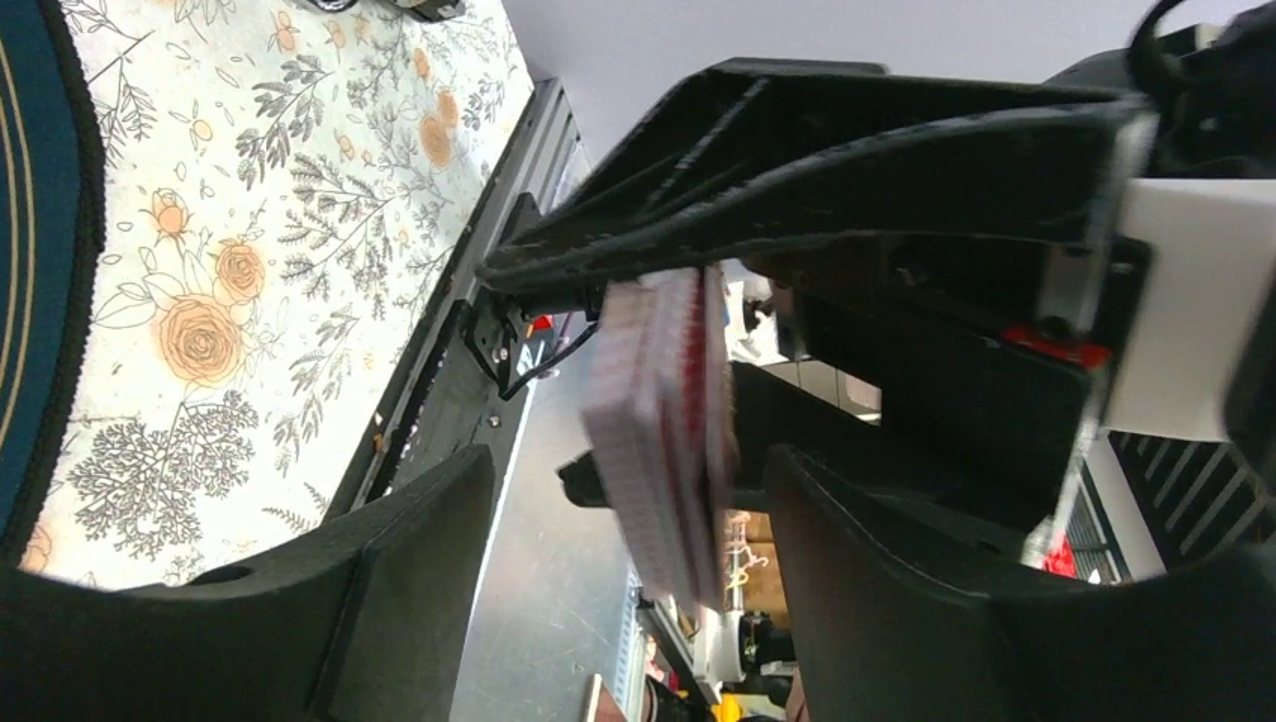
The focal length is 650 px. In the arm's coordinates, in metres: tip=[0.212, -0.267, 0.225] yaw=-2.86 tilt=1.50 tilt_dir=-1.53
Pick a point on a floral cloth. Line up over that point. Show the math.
Floral cloth: pixel (307, 128)
Going straight down, the gripper lands at: (631, 449)
Error right in the picture ≈ 0.062 m (as if seen from straight overhead; perspective puts the point's pixel left of the landing spot)
Error up in the picture ≈ 0.228 m
Picture right, in the arm's axes = (cos(yaw), sin(yaw)) = (cos(-2.86), sin(-2.86)) = (-0.961, -0.278)
Picture up, in the arm's axes = (-sin(yaw), cos(yaw)) = (0.278, -0.961)
Move = error right · picture right + error up · picture up = 0.062 · (-0.961, -0.278) + 0.228 · (0.278, -0.961) = (0.004, -0.236) m
New position = tip + move = (0.212, -0.267) + (0.004, -0.236) = (0.216, -0.503) m
Length of the move = √(0.004² + (-0.236)²) = 0.236 m
Lined up already (within 0.02 m)? 0.236 ≥ 0.02, so no
